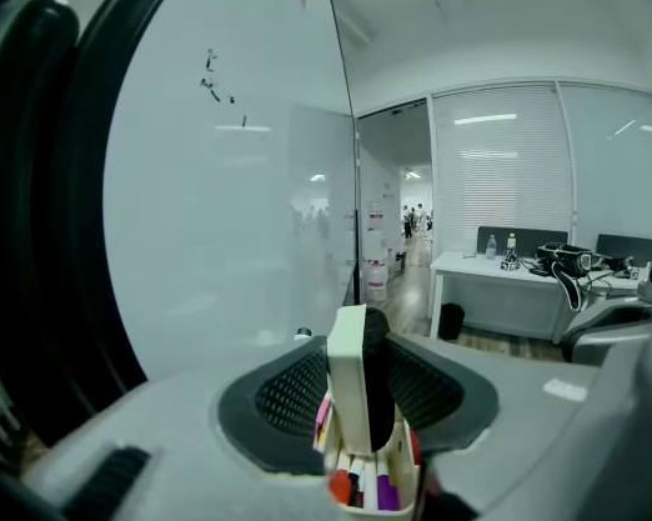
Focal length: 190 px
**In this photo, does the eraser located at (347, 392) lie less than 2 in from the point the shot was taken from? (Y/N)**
N.

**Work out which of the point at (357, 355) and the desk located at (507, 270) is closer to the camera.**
point at (357, 355)

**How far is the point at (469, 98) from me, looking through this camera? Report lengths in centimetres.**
106.6

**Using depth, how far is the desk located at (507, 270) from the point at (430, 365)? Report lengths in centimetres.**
136.4

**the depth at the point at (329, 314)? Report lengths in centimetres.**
36.7

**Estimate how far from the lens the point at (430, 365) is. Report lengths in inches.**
2.4

